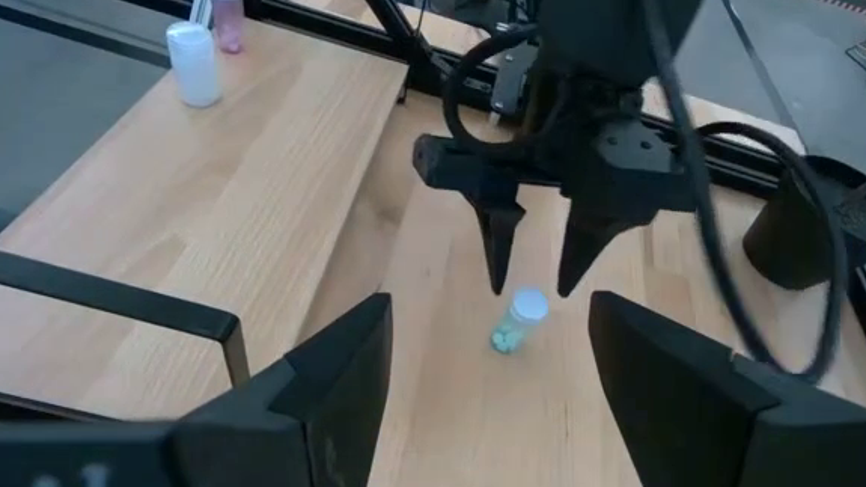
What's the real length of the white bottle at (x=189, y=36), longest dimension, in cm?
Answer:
My estimate is 6.8 cm.
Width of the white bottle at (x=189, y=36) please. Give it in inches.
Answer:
1.4 in or so.
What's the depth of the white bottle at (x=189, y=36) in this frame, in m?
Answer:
Approximately 0.377 m.
